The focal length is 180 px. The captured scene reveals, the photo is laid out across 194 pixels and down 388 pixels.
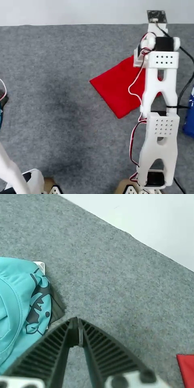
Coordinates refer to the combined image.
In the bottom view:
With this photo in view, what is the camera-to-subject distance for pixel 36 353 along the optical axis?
0.091m

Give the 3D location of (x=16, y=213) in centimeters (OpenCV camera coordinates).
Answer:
(-19.4, -18.4, 43.0)

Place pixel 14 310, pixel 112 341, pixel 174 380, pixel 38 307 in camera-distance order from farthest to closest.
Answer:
pixel 174 380 → pixel 38 307 → pixel 14 310 → pixel 112 341

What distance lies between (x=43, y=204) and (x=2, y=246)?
0.162m

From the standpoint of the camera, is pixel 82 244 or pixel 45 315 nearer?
pixel 45 315

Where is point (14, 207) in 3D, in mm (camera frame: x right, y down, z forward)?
(-200, -203, 437)

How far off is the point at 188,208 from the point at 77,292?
0.282m

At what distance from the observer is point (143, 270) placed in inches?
17.73

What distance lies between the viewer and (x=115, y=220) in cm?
47.4

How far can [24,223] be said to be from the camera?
425 mm

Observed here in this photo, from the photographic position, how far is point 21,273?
0.304m

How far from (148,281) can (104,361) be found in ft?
1.230

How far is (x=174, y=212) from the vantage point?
0.395 meters

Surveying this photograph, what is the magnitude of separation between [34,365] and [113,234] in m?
0.438

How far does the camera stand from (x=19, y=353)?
292mm

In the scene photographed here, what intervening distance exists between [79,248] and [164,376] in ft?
1.060

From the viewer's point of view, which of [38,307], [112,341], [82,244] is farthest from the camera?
[82,244]

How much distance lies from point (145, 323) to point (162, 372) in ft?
0.320

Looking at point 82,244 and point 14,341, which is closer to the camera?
point 14,341

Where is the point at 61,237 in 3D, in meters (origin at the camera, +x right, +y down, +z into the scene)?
(-0.086, -0.128, 0.434)

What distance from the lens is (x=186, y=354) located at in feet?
1.262

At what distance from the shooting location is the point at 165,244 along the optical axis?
463mm
